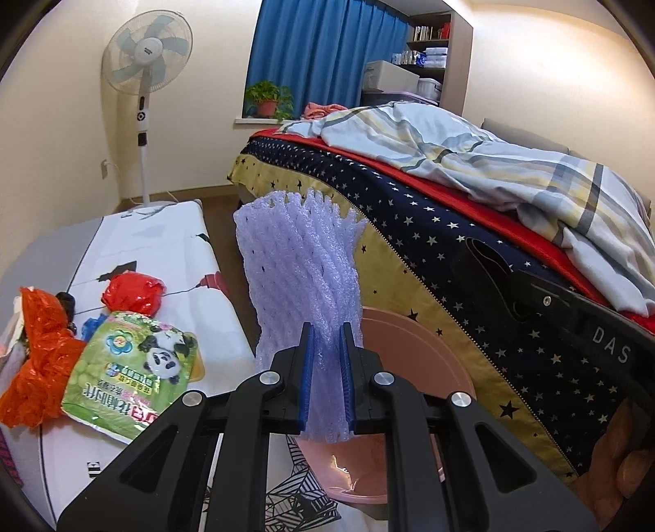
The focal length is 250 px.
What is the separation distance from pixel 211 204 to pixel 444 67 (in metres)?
2.466

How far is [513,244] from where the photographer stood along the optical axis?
0.219m

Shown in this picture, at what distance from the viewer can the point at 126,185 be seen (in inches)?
41.83

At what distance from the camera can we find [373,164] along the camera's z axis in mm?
396

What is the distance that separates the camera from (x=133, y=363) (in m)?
0.145

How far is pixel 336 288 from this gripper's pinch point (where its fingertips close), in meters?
0.024

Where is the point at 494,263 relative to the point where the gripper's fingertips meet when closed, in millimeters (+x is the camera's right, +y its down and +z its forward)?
(109, -37, 9)

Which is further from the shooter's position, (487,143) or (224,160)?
(224,160)

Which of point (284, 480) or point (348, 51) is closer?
point (284, 480)

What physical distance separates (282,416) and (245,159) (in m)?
1.106

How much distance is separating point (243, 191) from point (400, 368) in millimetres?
970

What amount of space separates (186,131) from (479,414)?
5.220ft

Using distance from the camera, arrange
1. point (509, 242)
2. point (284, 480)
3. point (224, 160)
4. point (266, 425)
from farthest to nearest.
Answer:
point (224, 160), point (509, 242), point (284, 480), point (266, 425)

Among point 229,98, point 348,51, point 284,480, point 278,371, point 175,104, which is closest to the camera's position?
point 278,371

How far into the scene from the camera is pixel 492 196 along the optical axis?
0.839 feet

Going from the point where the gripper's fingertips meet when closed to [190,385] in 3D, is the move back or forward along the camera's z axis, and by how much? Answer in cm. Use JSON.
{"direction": "forward", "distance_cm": 3.7}

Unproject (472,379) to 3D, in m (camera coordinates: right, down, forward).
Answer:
(0.176, 0.137, 0.249)

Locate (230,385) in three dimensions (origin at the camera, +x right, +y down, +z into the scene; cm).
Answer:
(-7.8, 9.5, 17.6)

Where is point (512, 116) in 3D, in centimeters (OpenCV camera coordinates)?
(176.7, -144.9, 159.8)

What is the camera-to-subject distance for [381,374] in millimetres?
76

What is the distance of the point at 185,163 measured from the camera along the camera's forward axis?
122.4cm

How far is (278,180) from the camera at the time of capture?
674mm

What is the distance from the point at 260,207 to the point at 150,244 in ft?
1.038

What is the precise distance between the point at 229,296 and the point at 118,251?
0.766ft

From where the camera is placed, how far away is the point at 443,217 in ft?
0.898

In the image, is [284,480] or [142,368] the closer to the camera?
[284,480]

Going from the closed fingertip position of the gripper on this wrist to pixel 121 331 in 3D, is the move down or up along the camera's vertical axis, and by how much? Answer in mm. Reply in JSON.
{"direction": "down", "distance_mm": 21}
